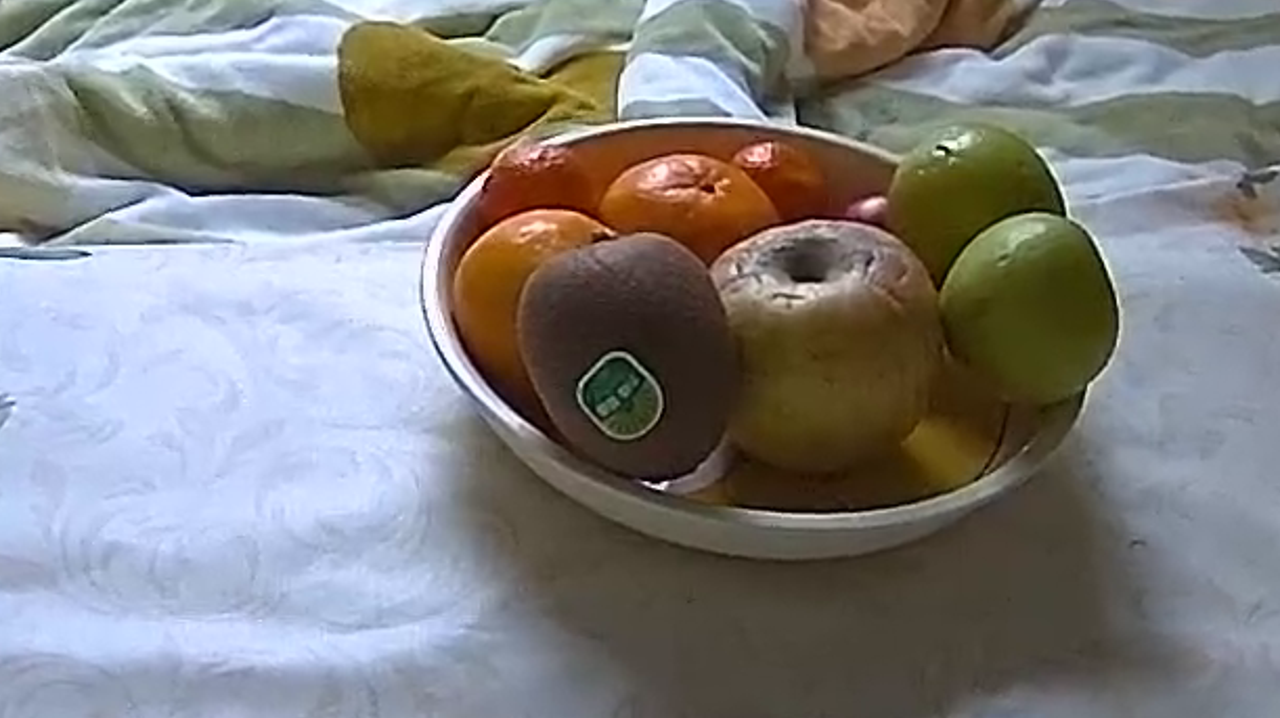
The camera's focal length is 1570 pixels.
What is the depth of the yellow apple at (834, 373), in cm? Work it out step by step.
Actual span ~ 6.9 cm
Edges: (816, 221), (847, 473)
Span in the image = sqrt((847 - 816)**2 + (473 - 221)**2) = 254 px
Depth = focal length * actual span / span in the image = 1570 * 6.9 / 254 = 42.6 cm
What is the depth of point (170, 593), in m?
0.397
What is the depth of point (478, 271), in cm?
42.7
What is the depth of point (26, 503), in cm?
42.0
